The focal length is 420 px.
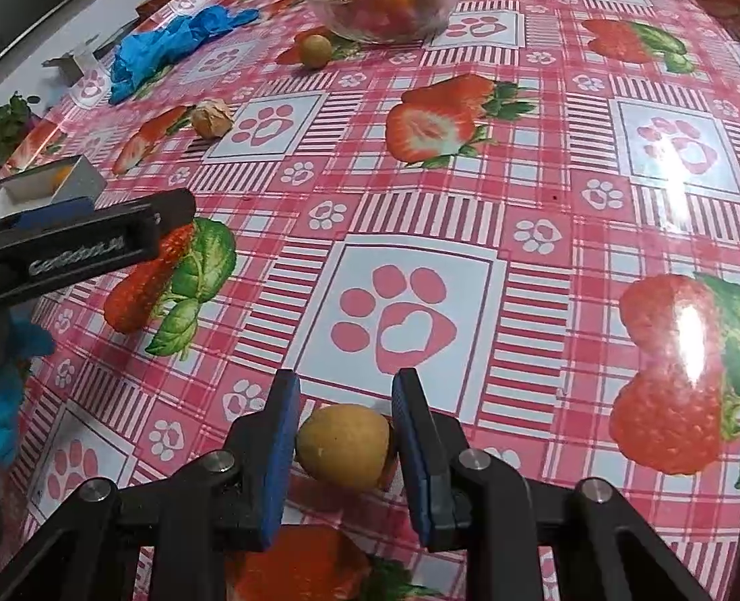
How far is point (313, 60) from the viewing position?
0.883 ft

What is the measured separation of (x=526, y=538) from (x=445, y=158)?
17.4 centimetres

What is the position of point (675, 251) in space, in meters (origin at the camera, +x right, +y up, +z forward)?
(0.128, 0.018, 0.137)

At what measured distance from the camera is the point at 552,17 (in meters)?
0.248

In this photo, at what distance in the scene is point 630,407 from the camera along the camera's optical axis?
0.383ft

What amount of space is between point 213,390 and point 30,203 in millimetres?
365

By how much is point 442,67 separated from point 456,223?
0.136 metres

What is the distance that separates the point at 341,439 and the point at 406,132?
0.555 feet

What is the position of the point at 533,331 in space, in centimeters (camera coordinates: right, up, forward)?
(5.9, -1.2, 14.0)

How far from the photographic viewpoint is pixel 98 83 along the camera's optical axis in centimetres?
42.8

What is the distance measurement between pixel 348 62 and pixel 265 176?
12.5 cm

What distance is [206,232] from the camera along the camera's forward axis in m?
0.213

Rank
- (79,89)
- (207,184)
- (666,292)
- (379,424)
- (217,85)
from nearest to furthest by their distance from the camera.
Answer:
(379,424)
(666,292)
(207,184)
(217,85)
(79,89)

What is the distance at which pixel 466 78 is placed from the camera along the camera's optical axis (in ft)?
0.735

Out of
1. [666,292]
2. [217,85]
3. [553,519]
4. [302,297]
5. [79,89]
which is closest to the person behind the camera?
[553,519]

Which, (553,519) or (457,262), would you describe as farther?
(457,262)

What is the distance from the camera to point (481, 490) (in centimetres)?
7.1

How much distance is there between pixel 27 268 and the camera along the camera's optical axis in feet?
0.318

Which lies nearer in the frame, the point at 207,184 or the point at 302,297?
the point at 302,297

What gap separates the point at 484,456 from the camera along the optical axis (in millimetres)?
81

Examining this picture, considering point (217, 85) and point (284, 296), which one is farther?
point (217, 85)

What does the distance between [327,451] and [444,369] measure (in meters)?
0.057

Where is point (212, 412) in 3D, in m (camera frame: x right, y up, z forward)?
(-0.064, -0.047, 0.156)
